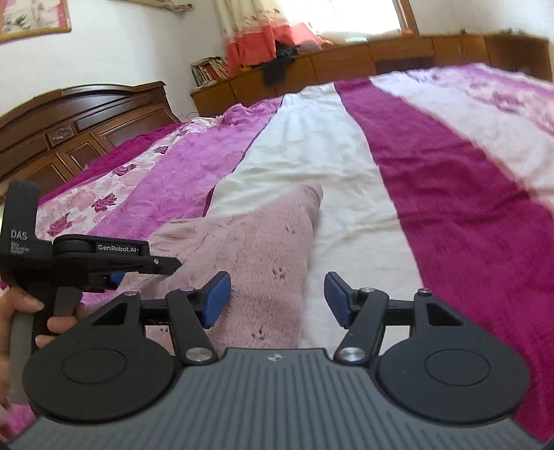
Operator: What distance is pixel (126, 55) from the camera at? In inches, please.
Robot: Around 56 inches
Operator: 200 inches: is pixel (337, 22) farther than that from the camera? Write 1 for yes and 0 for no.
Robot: 0
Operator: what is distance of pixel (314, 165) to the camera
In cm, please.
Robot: Around 44 centimetres
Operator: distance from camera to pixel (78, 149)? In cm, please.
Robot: Around 95 centimetres
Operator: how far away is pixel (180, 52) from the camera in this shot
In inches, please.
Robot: Around 83 inches
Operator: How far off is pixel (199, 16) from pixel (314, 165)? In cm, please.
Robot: Around 281 centimetres
